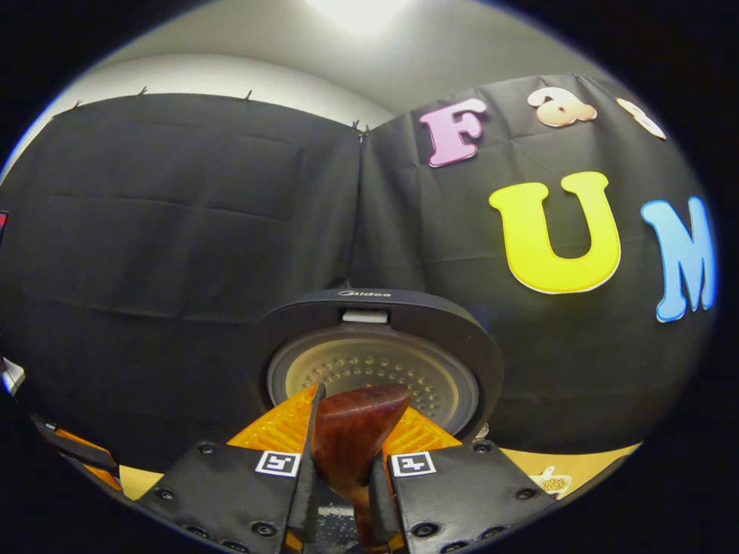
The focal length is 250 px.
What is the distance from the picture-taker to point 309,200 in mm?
819

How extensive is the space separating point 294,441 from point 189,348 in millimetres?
736

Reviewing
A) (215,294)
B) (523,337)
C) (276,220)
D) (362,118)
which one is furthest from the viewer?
(362,118)

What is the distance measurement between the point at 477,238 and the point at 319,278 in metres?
0.492

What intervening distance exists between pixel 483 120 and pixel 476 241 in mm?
468

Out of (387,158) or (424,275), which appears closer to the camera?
(424,275)

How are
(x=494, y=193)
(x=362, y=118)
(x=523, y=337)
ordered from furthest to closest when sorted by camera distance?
(x=362, y=118) > (x=494, y=193) > (x=523, y=337)

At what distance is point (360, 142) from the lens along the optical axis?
95.5 centimetres

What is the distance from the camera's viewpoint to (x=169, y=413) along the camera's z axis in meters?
0.493

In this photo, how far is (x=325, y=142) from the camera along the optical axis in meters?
0.867

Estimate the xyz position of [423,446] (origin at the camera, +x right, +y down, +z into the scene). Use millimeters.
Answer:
(24, 76, 75)

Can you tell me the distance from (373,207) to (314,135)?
0.460 meters

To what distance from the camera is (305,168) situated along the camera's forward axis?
31.87 inches

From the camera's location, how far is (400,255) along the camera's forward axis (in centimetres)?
71.5

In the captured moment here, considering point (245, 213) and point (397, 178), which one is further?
point (397, 178)

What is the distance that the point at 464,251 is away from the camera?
58.4 centimetres

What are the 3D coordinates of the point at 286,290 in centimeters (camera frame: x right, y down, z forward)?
(-26.2, 4.8, 75.2)

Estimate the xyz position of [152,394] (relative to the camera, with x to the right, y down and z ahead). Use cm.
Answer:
(-68.9, 43.4, 47.3)

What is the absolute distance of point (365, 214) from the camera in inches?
31.62

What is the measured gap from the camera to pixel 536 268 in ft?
1.456

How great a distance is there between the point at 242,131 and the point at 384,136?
557 mm

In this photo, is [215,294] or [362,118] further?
[362,118]

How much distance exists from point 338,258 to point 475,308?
1.495ft
